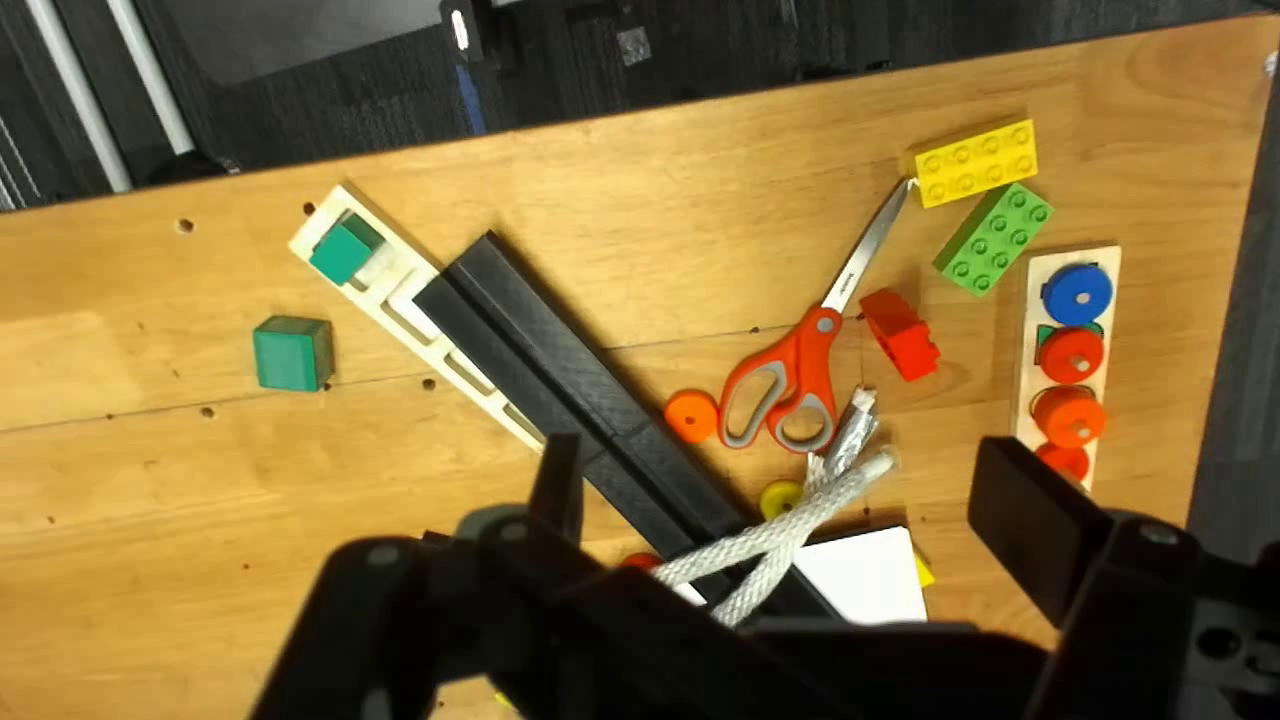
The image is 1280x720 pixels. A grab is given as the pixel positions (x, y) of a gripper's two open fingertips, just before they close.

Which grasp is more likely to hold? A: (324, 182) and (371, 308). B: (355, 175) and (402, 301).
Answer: A

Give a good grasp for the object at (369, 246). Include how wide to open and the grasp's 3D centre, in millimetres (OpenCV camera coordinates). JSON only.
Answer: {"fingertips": [[316, 217], [378, 277]], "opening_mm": 49, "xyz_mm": [-183, -72, 453]}

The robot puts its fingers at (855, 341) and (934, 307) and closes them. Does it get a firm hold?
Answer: Yes

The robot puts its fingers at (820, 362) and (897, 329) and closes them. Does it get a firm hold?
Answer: No

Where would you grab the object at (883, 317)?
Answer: [[861, 348], [935, 314]]

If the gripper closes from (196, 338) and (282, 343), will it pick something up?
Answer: No

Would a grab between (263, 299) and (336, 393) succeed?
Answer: Yes

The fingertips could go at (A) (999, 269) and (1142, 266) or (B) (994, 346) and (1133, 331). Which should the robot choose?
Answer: B

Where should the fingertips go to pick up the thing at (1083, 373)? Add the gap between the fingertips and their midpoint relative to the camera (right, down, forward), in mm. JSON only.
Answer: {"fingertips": [[1002, 360], [1109, 347]], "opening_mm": 66, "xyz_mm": [263, -7, 469]}

